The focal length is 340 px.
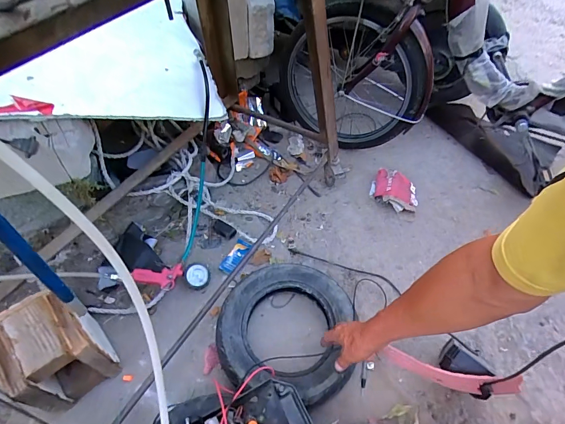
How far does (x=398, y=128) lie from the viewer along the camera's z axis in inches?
43.41

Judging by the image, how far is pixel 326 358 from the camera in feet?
2.436

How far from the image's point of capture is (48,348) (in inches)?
23.78

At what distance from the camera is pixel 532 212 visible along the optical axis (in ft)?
1.044

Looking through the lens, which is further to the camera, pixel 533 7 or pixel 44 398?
pixel 533 7

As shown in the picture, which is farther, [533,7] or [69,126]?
[533,7]

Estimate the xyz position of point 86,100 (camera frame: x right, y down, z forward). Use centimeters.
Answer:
(-41.4, -23.5, 72.3)

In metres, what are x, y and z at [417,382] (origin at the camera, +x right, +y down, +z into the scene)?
(0.308, 0.387, 0.780)

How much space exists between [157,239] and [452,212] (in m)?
0.903

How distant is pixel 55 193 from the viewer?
0.309 meters

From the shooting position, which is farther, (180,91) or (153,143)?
(153,143)

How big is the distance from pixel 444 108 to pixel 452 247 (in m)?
0.631

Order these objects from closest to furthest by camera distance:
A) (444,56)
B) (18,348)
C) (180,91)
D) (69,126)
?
(18,348) → (69,126) → (180,91) → (444,56)

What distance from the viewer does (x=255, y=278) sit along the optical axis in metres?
0.840

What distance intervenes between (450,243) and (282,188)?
53.2 cm

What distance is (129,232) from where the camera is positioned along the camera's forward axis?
943 millimetres

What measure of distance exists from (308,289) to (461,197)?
0.656 metres

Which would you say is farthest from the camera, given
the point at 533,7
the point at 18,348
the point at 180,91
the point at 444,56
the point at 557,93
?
the point at 533,7

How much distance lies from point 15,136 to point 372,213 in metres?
0.918

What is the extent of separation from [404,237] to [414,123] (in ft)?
1.189

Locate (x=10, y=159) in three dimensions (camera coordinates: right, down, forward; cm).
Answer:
(-22.0, -4.2, 27.7)

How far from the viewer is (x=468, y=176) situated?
1210 mm

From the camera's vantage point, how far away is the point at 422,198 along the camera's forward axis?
43.94 inches
